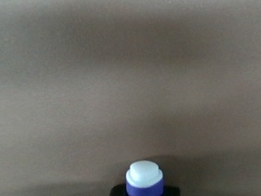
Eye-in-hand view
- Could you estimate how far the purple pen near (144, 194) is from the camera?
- 0.142 m
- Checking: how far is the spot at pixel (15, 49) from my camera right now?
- 0.141 m
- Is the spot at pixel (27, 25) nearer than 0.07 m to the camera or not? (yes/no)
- no
